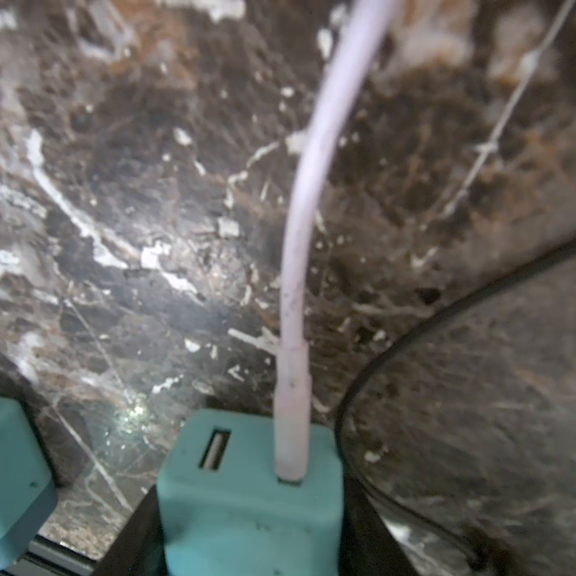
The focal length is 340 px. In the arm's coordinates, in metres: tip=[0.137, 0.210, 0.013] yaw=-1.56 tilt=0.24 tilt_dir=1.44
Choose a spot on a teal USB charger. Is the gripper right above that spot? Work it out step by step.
Teal USB charger: at (251, 530)
Where the gripper would land: (256, 499)
Offset right in the picture ≈ 0.003 m
Offset up in the picture ≈ 0.016 m (measured parallel to the ground, though from here the point appears below the landing spot)
Picture right, in the arm's axes = (cos(yaw), sin(yaw)) = (cos(-1.56), sin(-1.56)) = (0.011, -1.000)
Picture up, in the arm's axes = (-sin(yaw), cos(yaw)) = (1.000, 0.011)
Move = offset right × picture right + offset up × picture up = 0.003 × (0.011, -1.000) + 0.016 × (1.000, 0.011) = (0.016, -0.003) m
Goal = tip + move = (0.137, 0.210) + (0.016, -0.003) = (0.153, 0.207) m
Distance to move = √(0.016² + (-0.003)²) = 0.016 m
Lined up (within 0.02 m)? 0.016 < 0.02, so yes
